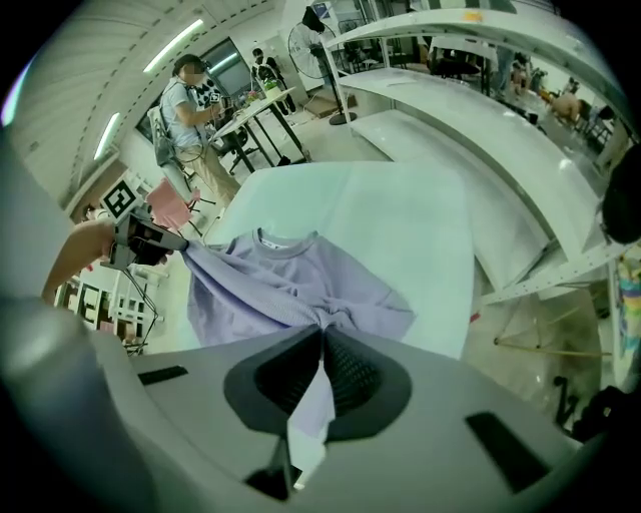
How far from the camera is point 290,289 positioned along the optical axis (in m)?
0.233

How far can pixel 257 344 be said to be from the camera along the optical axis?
72mm

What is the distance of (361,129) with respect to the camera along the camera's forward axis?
3.961 feet

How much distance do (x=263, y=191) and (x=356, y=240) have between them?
1.022ft

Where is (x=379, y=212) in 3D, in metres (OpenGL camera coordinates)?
(0.101, 0.072, -0.255)

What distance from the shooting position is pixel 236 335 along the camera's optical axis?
0.229 m

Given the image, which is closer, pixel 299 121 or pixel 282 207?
pixel 282 207

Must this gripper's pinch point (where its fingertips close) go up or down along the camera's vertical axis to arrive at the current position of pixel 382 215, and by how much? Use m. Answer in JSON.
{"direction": "up", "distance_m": 0.118}

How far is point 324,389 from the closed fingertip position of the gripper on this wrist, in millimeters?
141

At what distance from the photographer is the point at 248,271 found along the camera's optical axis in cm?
27.3

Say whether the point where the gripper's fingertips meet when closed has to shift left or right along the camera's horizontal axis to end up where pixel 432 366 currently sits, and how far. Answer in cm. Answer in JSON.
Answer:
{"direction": "right", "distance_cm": 5.6}

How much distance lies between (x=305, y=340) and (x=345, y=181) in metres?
0.313

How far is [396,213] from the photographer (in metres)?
0.243

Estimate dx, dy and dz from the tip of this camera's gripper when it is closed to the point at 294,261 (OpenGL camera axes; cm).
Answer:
(-4.1, 3.9, -15.6)

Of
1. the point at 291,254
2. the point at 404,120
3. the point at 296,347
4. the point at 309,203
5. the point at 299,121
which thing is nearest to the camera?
the point at 296,347

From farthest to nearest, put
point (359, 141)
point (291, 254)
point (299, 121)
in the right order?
1. point (299, 121)
2. point (359, 141)
3. point (291, 254)

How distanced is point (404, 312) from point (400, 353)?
14.0 cm

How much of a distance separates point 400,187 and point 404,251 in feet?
0.439

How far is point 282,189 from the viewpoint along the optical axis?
374 millimetres

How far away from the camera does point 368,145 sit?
1323mm

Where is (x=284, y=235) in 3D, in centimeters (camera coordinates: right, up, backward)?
(-7.8, 3.6, -30.8)

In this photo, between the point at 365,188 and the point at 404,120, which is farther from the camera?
the point at 404,120

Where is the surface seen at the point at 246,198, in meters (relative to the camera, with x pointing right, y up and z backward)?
(-0.230, 0.166, -0.421)

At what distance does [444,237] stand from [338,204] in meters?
0.198

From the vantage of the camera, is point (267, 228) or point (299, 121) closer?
point (267, 228)

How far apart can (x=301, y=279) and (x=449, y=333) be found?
22.9cm

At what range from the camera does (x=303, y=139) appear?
1.816 m
